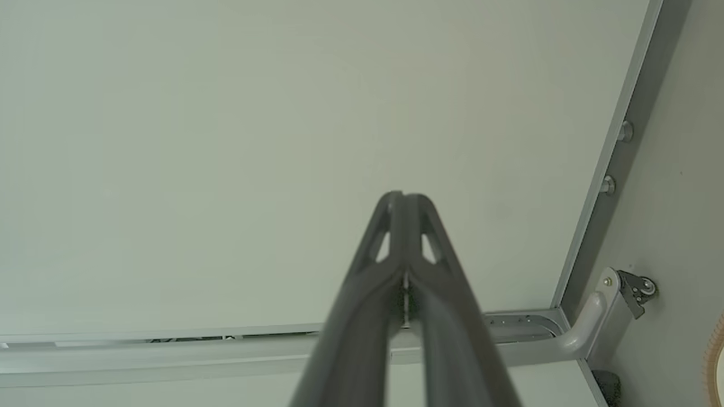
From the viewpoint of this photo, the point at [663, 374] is 0.70 m away.
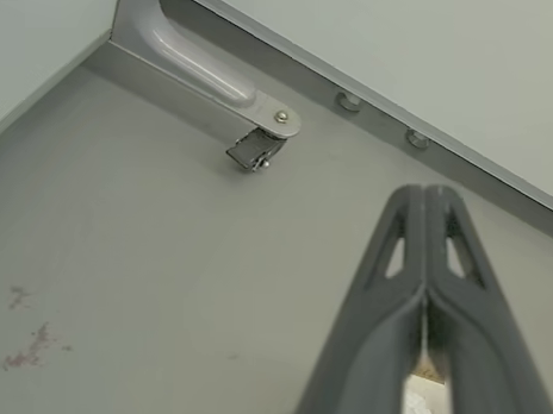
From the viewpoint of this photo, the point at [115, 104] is 0.68 m away.
